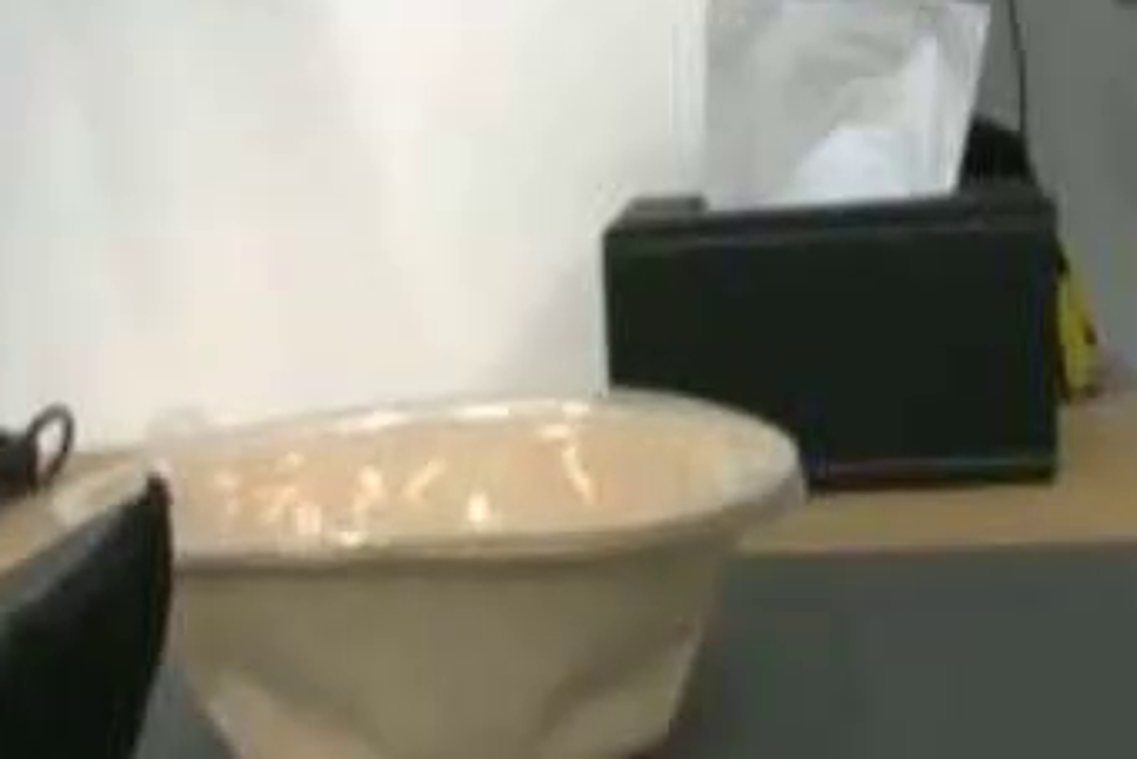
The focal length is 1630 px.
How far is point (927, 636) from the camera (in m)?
0.563
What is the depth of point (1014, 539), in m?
0.646
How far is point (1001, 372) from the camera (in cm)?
71.0
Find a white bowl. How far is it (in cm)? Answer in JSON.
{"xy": [453, 596], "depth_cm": 42.2}
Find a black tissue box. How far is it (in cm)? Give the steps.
Position in the image: (887, 329)
Opposite edges: (609, 349), (1053, 331)
Size in the image = √((1053 − 609)² + (349 − 331)²) = 444 px
Actual size ≈ 19.4 cm
Distance from the camera = focal length × actual size ÷ size in the image = 1630 × 19.4 ÷ 444 = 71.2 cm
